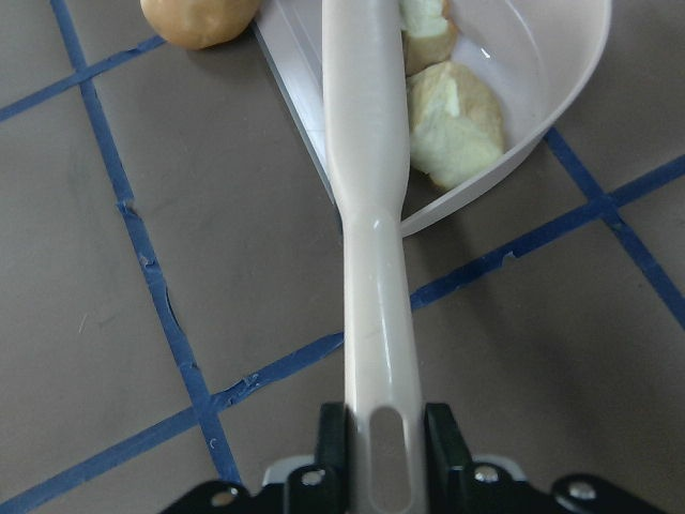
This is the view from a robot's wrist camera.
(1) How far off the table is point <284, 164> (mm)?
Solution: Roughly 0 mm
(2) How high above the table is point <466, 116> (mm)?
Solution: Roughly 30 mm
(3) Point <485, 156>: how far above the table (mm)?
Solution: Roughly 24 mm
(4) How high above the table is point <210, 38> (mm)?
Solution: Roughly 16 mm
